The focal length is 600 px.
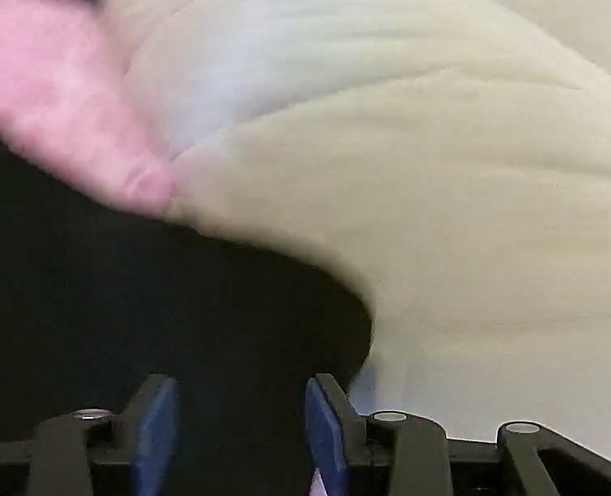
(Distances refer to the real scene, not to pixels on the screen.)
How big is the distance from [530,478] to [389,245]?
293mm

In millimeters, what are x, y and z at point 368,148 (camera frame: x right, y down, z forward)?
(41, -65, 390)

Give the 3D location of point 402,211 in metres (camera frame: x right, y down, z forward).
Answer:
(0.059, -0.022, 0.366)

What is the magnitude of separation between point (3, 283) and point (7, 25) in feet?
1.559

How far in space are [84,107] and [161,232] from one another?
9.24 inches

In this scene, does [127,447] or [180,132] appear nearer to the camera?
[127,447]

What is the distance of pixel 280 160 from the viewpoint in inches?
16.60

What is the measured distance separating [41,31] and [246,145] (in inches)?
16.11

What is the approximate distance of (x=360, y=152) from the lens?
39.1 cm

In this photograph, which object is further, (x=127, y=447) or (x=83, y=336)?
(x=83, y=336)

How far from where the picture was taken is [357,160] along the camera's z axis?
0.391 m

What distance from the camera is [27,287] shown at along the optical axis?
343 millimetres

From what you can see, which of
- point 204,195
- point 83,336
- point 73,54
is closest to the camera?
point 83,336

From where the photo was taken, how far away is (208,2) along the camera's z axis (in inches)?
21.51

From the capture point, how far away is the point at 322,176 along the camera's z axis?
1.315 ft

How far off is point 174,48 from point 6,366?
382mm

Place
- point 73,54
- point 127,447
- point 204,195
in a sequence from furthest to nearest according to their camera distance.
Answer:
point 73,54, point 204,195, point 127,447

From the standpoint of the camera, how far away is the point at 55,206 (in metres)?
0.399

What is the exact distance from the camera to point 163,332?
1.139 feet

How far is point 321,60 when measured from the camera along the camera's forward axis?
0.427m

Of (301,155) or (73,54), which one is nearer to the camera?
(301,155)

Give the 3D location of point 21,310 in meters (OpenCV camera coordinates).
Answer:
(-0.166, 0.037, 0.328)

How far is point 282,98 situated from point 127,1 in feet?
1.264
